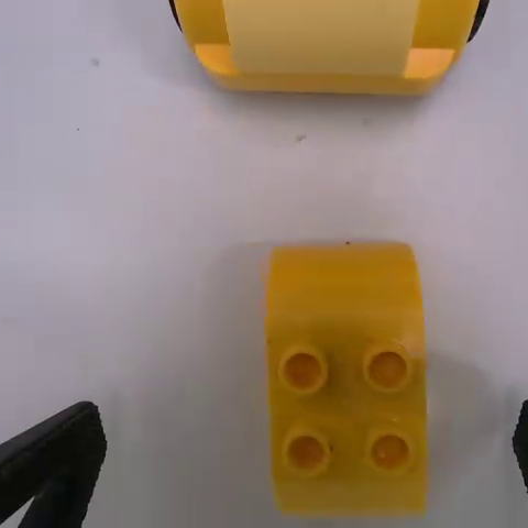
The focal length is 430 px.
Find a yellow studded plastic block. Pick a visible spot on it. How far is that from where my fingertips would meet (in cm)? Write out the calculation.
Where the fingertips would meet: at (310, 424), depth ≈ 9.5 cm
Yellow studded plastic block: at (344, 323), depth ≈ 8.3 cm
Ahead = object depth - fingertip depth = 8.3 - 9.5 = -1.2 cm
Right of the fingertips ≈ 0.6 cm
Down from the fingertips ≈ -2.4 cm
Total distance = √(ahead² + right² + down²) = √((-1.2)² + 0.6² + (-2.4)²) = 2.7 cm
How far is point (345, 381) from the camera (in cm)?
8.4
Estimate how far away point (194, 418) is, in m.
0.11
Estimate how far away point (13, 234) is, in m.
0.11
